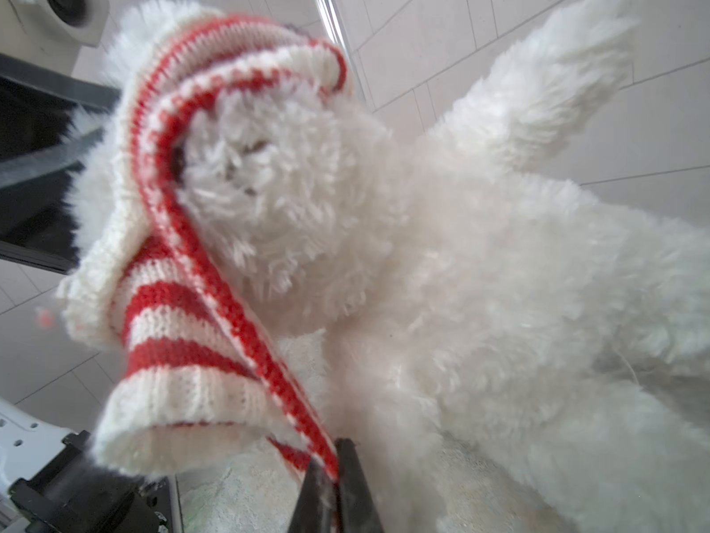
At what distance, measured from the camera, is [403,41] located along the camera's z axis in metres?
0.670

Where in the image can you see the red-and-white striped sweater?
(175, 323)

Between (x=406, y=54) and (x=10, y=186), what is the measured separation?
2.415 ft

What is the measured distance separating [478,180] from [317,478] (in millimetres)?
108

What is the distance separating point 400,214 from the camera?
0.100 m

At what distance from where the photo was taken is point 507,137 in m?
0.128

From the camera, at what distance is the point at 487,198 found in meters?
0.116

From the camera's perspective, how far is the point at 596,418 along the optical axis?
11.0cm

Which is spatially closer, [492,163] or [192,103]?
[192,103]

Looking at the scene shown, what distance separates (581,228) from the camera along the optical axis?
0.113 m

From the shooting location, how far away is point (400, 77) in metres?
0.710

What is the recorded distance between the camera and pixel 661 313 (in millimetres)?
109

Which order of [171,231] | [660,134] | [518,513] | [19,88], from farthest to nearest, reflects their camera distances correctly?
[660,134]
[518,513]
[19,88]
[171,231]

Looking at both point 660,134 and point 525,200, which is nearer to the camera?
point 525,200

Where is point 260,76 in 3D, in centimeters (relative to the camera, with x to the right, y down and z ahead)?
(-2.0, -3.7, 6.3)

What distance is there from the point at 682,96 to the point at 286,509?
68.2cm

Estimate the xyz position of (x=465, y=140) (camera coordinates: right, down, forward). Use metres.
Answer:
(0.045, -0.048, 0.132)

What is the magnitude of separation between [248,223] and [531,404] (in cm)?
11.4
